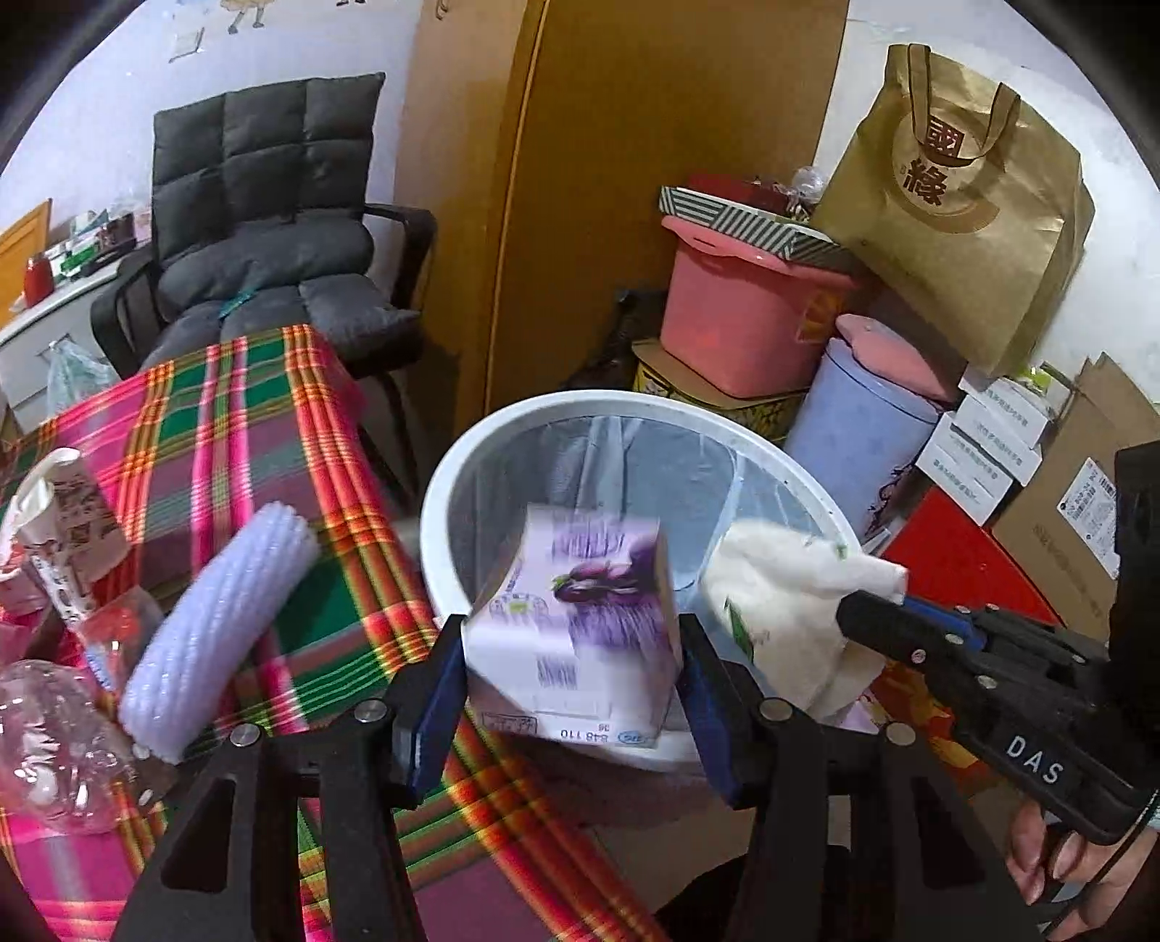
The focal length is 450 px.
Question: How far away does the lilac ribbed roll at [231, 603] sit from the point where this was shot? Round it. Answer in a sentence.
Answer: Relative to the camera, the lilac ribbed roll at [231, 603] sits at a depth of 12 cm.

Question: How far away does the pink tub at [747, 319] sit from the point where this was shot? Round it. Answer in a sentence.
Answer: Relative to the camera, the pink tub at [747, 319] sits at a depth of 48 cm.

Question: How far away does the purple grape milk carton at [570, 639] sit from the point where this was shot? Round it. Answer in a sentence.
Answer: Relative to the camera, the purple grape milk carton at [570, 639] sits at a depth of 10 cm.

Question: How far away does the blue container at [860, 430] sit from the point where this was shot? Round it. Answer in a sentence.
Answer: Relative to the camera, the blue container at [860, 430] sits at a depth of 46 cm.

